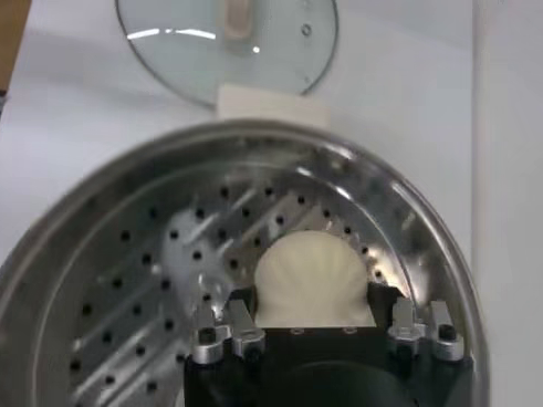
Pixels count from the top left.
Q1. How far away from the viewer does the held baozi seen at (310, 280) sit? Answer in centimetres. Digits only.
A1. 22.0

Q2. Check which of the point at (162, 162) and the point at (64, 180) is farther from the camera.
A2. point at (64, 180)

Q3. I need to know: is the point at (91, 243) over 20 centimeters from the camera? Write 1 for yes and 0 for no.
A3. 1

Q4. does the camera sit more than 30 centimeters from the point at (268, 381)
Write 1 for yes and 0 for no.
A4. 0

